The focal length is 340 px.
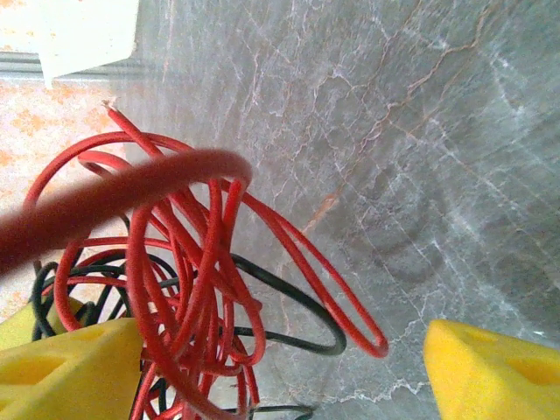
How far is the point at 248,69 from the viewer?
0.204m

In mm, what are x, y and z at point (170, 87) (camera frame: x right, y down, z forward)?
(-115, -121, 346)

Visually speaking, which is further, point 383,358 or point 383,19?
point 383,358

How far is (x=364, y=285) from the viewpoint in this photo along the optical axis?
0.151 meters

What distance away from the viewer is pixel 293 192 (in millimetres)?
187

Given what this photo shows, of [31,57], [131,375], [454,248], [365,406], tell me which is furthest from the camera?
[31,57]

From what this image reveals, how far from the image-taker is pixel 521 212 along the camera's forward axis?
9.3 cm

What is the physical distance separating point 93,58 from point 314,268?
396 mm

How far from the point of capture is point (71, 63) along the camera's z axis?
0.395 metres

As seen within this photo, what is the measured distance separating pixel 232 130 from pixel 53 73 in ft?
0.968

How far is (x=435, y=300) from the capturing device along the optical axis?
12.1cm

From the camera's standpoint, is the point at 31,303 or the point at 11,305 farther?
the point at 11,305

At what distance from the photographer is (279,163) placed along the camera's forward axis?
194mm

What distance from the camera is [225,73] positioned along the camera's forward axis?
0.233 meters

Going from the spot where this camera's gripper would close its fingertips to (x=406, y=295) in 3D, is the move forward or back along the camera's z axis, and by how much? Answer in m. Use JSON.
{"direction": "forward", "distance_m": 0.039}

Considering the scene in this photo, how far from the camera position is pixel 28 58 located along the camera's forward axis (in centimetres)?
68.3

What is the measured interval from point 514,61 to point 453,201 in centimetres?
4.2

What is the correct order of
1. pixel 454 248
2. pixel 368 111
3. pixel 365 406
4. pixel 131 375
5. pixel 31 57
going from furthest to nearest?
pixel 31 57, pixel 365 406, pixel 368 111, pixel 454 248, pixel 131 375

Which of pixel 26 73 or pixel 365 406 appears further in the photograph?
pixel 26 73

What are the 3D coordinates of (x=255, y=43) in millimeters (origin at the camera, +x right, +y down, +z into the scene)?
(-16, -94, 194)

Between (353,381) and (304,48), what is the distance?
0.163m

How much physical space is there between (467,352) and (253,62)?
180 millimetres

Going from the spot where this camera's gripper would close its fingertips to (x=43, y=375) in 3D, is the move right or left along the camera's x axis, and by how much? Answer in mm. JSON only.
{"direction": "left", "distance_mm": 51}

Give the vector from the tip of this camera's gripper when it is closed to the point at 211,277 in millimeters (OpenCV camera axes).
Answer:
(-20, -16, 1)

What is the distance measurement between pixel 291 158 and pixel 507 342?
129mm

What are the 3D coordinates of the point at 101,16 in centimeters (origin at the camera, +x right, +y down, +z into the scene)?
(-19.2, -20.2, 35.8)

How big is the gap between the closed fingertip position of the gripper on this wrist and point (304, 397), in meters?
0.151
